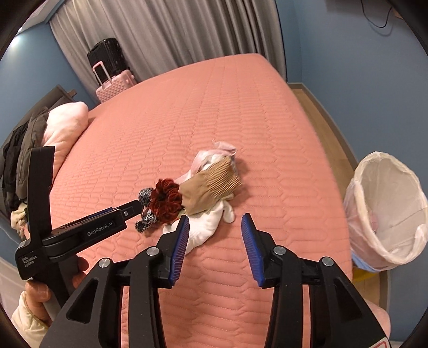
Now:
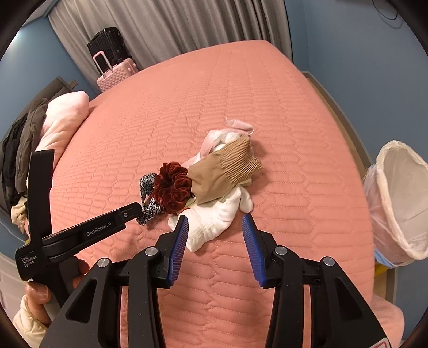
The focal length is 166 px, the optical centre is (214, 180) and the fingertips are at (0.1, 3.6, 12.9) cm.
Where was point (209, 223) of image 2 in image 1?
[197, 232]
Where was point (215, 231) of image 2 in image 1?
[201, 238]
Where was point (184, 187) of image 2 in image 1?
[176, 201]
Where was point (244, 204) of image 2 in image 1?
[226, 216]
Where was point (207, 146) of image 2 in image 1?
[196, 165]
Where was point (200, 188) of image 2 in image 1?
[189, 202]
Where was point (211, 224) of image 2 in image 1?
[198, 232]
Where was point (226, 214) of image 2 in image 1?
[210, 224]
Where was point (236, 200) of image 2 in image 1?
[219, 212]
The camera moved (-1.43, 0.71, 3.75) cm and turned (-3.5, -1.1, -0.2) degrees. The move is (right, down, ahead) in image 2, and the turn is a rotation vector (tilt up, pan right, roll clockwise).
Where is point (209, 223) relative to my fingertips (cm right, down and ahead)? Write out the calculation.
In image 1: (197, 232)
Lens distortion: small
Corrected for the turn = (197, 232) rotated by (3.5, 1.1, 0.2) degrees = (200, 221)
Parallax in x = 200 - 209 = -9 px, too small to triangulate
Depth by eye ≈ 18.8 cm
Right of the camera ≈ -0.6 cm
Down from the camera ≈ 5.1 cm
Offset = (right, down, depth) - fingertips = (-0.6, 5.1, 18.8) - (0.1, 3.6, 12.9) = (-0.7, 1.5, 5.9) cm
Between the fingers? no
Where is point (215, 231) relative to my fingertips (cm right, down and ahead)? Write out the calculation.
In image 1: (201, 238)
Lens distortion: small
Corrected for the turn = (201, 238) rotated by (3.5, 1.1, 0.2) degrees = (204, 227)
Parallax in x = 204 - 215 = -11 px
Pixels from centre = 204 - 214 = -10 px
Depth = (focal length · move right - pixels from centre · move ahead) / parallax = (166 · (-1.43) - (-10) · 3.75) / (-11) = (-237.38 - (-37.5)) / (-11) = -199.88 / (-11) = 18.2 cm
Right of the camera ≈ 0.0 cm
Down from the camera ≈ 5.9 cm
Offset = (right, down, depth) - fingertips = (0.0, 5.9, 18.2) - (0.1, 3.6, 12.9) = (-0.1, 2.3, 5.3) cm
Between the fingers? no
